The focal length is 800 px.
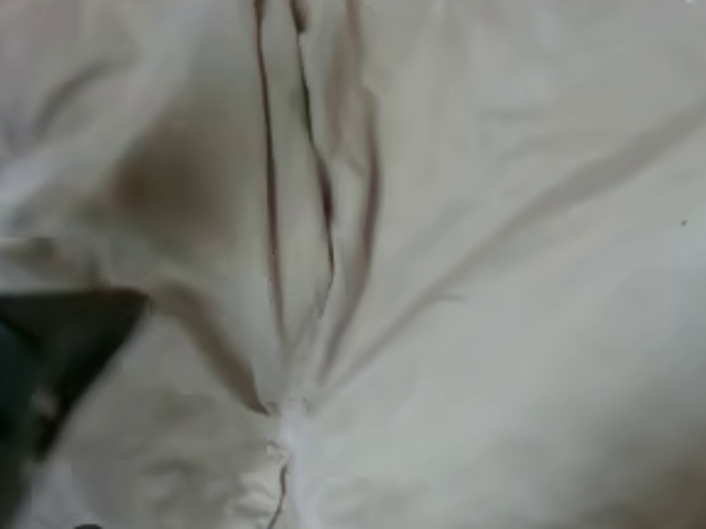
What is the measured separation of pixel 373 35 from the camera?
31.1 centimetres

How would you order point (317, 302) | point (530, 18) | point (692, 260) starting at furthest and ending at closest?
point (317, 302)
point (530, 18)
point (692, 260)

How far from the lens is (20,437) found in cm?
18.4

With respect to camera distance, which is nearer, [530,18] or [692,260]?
[692,260]

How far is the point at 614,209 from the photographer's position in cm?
26.6

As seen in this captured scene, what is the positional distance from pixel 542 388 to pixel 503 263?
4.7 cm

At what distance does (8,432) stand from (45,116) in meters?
0.24

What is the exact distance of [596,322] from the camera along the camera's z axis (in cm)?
26.7

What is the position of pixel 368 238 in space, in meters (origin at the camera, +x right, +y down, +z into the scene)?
(0.007, -0.010, 0.307)

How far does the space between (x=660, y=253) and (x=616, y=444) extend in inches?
2.64

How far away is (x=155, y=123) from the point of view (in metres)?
0.35

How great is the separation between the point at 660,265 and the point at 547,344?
1.87 inches

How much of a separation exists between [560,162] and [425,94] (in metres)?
0.06

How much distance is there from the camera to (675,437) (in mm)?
253

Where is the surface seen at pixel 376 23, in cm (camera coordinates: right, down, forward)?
(1.0, -9.3, 31.1)

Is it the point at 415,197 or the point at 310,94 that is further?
the point at 310,94

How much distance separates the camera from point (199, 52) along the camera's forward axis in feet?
1.14

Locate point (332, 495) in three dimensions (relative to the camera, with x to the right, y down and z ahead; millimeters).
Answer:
(-7, 89, 308)

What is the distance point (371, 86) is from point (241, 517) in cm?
17.9

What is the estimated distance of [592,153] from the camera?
271 mm

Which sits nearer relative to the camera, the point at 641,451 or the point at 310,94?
the point at 641,451

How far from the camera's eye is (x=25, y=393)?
17.8 cm

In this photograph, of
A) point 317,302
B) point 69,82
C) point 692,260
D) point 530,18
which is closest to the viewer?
point 692,260
